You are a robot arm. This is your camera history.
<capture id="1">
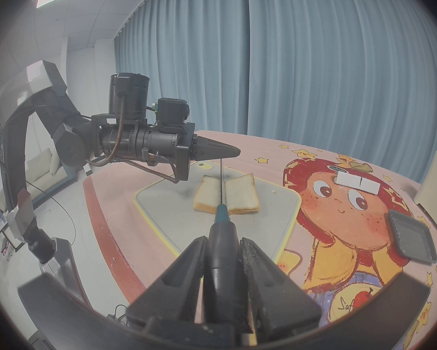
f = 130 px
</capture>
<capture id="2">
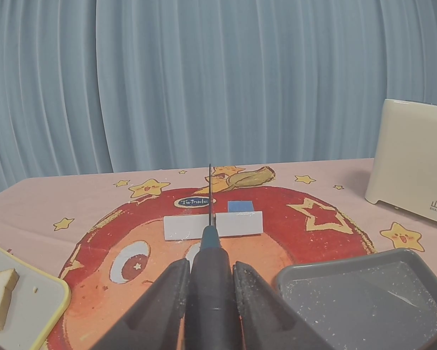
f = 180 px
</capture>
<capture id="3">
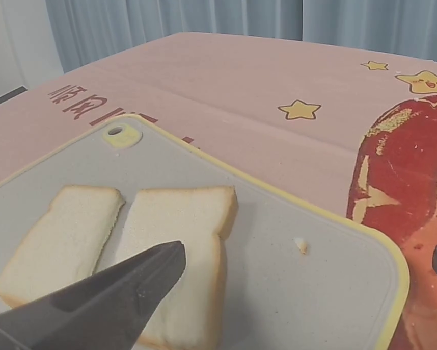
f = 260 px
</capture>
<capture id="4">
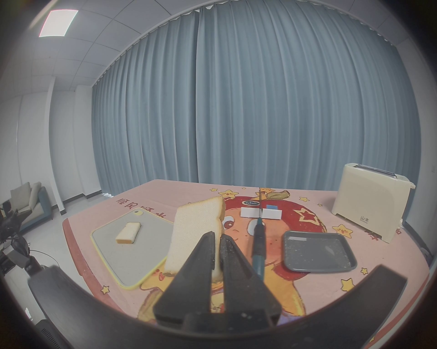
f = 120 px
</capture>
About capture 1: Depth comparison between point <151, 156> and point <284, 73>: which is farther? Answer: Point <284, 73> lies farther out.
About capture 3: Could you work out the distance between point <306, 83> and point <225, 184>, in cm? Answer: Just about 16.4 cm.
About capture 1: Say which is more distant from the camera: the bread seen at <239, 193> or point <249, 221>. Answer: The bread seen at <239, 193> sits farther back.
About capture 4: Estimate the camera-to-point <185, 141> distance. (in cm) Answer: It's roughly 112.9 cm from the lens.
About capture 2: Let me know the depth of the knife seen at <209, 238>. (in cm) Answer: About 10.1 cm from the camera.
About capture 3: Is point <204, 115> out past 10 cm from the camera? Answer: Yes
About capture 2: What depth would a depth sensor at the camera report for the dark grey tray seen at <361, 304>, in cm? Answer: The dark grey tray seen at <361, 304> sits about 10.7 cm away.
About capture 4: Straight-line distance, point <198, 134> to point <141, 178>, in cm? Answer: Around 118.0 cm.
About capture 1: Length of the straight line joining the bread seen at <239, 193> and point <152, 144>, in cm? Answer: Looks like 14.6 cm.
